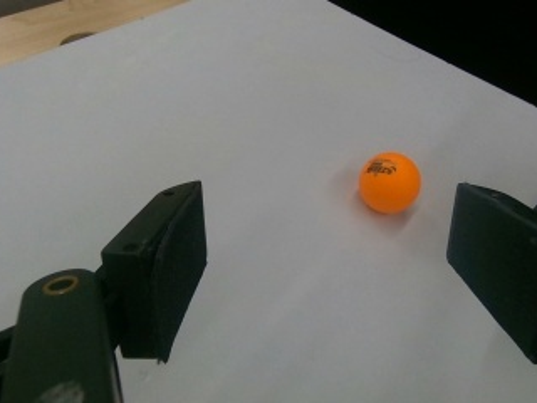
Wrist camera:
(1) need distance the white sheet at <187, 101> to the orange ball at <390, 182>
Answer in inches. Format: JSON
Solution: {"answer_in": 6.7}
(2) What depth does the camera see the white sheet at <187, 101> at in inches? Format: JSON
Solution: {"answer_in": 11.3}
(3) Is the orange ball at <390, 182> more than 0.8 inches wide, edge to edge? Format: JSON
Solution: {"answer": true}
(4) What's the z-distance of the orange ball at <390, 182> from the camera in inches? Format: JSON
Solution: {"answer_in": 8.9}
